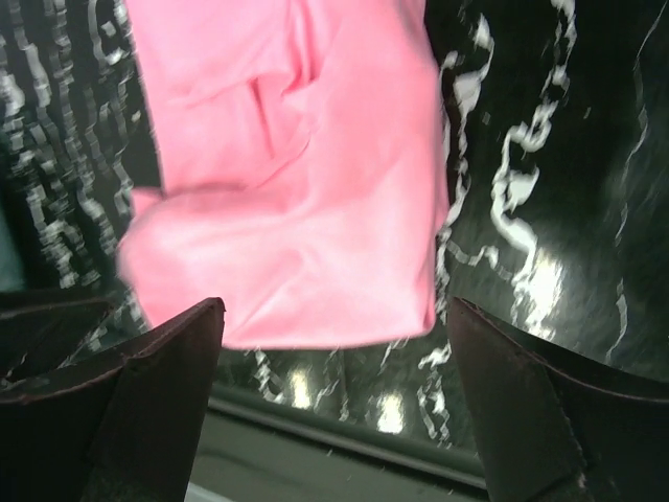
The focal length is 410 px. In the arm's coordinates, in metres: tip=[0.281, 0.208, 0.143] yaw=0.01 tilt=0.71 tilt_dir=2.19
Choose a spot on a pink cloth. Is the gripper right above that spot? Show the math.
Pink cloth: pixel (300, 206)
Going straight down, the gripper lands at: (420, 234)
Error right in the picture ≈ -0.080 m
Error up in the picture ≈ 0.013 m
Picture right, in the arm's axes = (cos(yaw), sin(yaw)) = (cos(0.01), sin(0.01)) = (1.000, 0.010)
Picture up, in the arm's axes = (-sin(yaw), cos(yaw)) = (-0.010, 1.000)
Move = error right · picture right + error up · picture up = -0.080 · (1.000, 0.010) + 0.013 · (-0.010, 1.000) = (-0.080, 0.012) m
Goal = tip + move = (0.281, 0.208) + (-0.080, 0.012) = (0.201, 0.220) m
Distance to move = √((-0.080)² + 0.012²) = 0.081 m
Lined up (within 0.02 m)? 0.081 ≥ 0.02, so no
